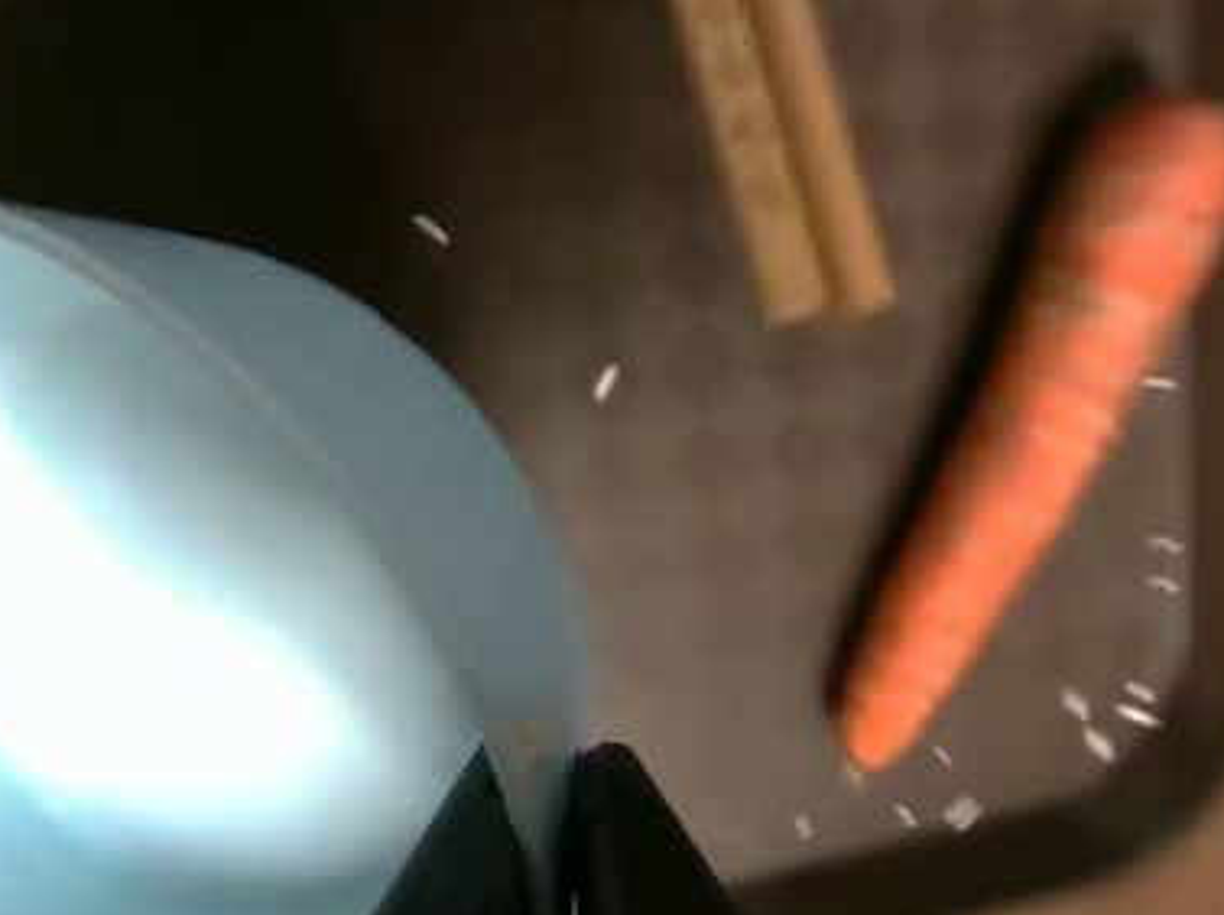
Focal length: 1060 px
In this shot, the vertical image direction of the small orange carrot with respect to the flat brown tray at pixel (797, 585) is up.
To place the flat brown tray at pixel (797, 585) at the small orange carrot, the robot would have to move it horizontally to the right in the image.
